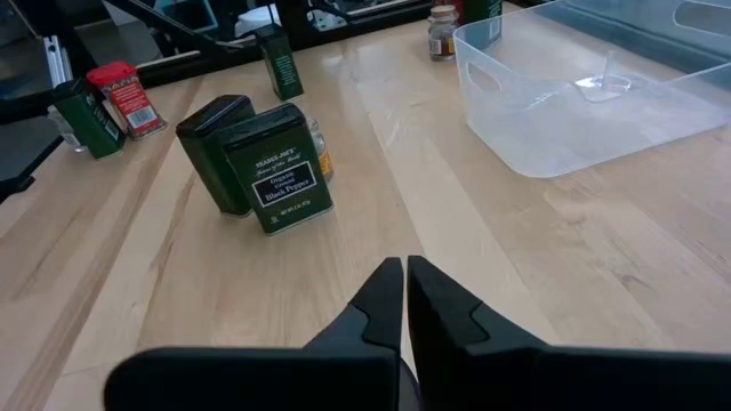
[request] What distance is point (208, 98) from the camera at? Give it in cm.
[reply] 54.4 centimetres
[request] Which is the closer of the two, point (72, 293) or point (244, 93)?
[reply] point (72, 293)
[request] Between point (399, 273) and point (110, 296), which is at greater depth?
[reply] point (110, 296)
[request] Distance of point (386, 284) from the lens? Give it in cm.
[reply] 8.3 centimetres
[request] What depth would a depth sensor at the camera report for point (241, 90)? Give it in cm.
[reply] 54.4 centimetres
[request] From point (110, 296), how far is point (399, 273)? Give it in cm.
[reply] 26.7 centimetres
